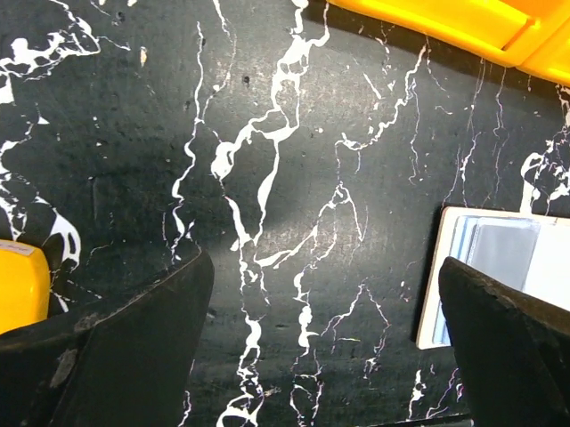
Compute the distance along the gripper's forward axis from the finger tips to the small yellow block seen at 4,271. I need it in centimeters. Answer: 0.9 cm
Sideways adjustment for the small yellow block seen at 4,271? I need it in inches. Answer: left 5.7 in
